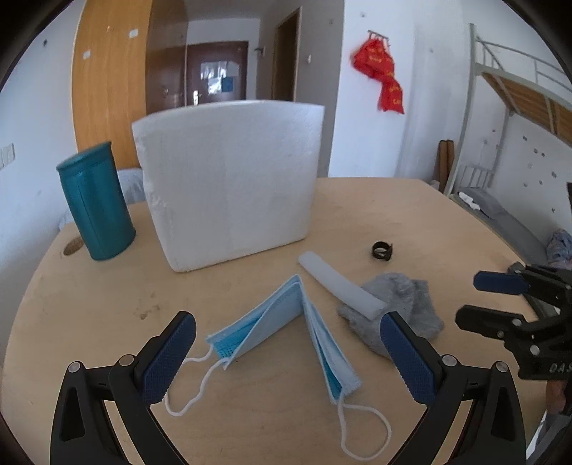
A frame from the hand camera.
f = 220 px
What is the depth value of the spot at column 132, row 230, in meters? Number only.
0.257
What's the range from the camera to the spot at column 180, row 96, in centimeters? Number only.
237.3
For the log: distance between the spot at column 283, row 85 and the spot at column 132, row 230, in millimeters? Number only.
2798
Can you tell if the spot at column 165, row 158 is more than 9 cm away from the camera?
Yes
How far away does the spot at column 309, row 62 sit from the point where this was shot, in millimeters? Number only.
1374
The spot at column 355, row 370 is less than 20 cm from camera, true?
Yes
